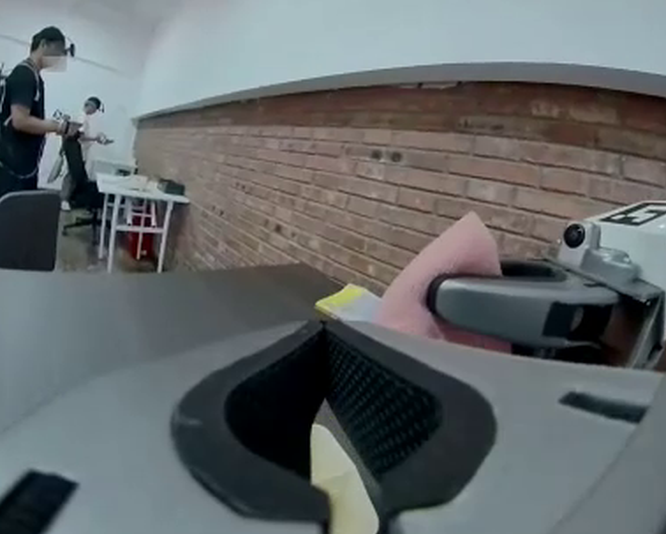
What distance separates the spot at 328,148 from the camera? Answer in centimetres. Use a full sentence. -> The spot at 328,148 appears at a camera distance of 91.4 cm.
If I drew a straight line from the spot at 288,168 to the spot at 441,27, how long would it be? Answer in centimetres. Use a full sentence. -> The distance of the spot at 288,168 from the spot at 441,27 is about 78.0 cm.
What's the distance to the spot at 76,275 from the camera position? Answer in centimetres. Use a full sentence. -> From the lens, the spot at 76,275 is about 47.1 cm away.
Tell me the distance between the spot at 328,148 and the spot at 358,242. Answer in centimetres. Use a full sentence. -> The vector from the spot at 328,148 to the spot at 358,242 has a length of 36.9 cm.
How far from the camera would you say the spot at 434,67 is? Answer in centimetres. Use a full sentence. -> In this image, the depth of the spot at 434,67 is roughly 52.1 cm.
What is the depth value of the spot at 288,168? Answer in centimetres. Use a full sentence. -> From the viewpoint of this photo, the spot at 288,168 is 105.8 cm away.
